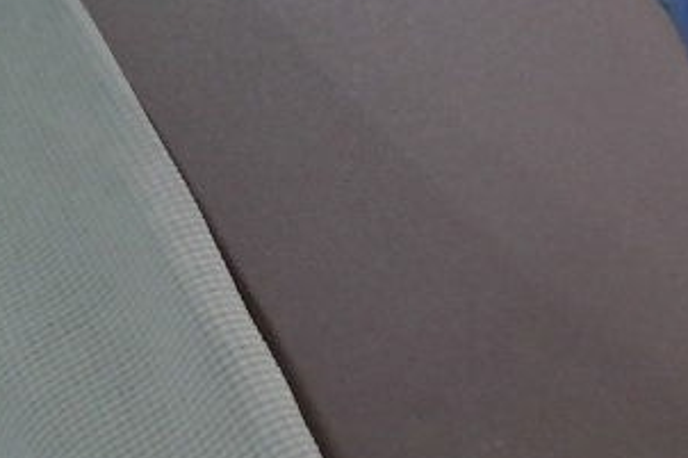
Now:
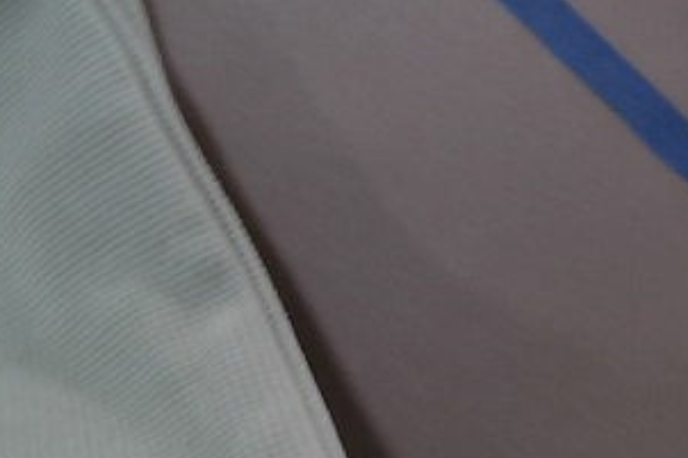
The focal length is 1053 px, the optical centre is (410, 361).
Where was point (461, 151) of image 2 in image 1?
out of view
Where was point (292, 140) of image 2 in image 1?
out of view
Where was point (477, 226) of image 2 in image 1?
out of view
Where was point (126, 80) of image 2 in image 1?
out of view
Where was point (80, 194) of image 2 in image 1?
out of view
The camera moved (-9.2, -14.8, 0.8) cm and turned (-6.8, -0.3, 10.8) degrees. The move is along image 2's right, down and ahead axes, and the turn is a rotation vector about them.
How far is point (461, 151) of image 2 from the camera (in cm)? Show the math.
Same point in image 1: out of view, so can't triangulate
Depth ≈ 23.6 cm
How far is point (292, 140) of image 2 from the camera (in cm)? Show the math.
Same point in image 1: out of view, so can't triangulate
Depth ≈ 24.4 cm
